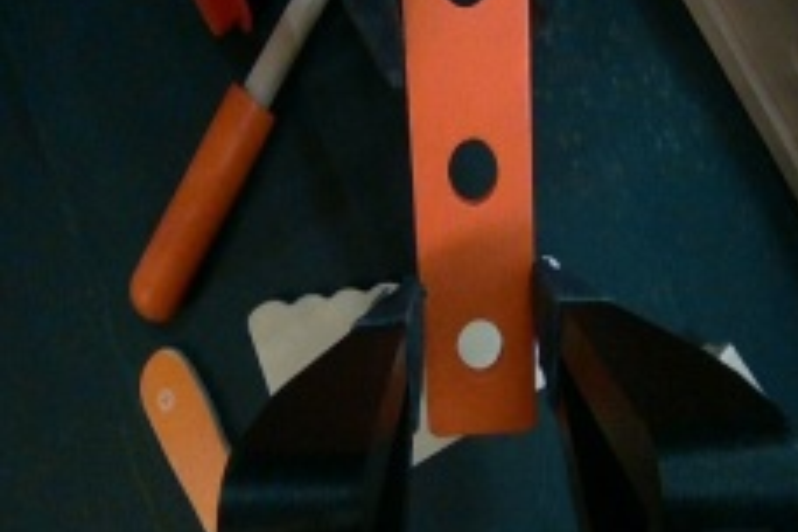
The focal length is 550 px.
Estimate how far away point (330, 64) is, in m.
0.228
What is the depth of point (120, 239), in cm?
22.2
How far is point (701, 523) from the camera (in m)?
0.071
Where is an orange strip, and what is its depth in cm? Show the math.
Location: (467, 68)
Endpoints: (413, 146), (528, 141)
Size in the image = √((528 − 413)² + (146 − 141)²) = 115 px
True size ≈ 2.8 cm
Depth = focal length × true size ÷ size in the image = 550 × 2.8 ÷ 115 = 13.4 cm
